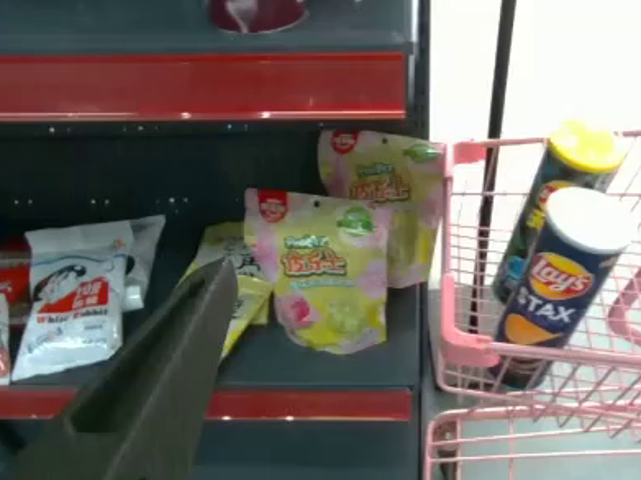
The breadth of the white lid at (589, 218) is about 3 inches.
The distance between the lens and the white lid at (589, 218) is 16 inches.
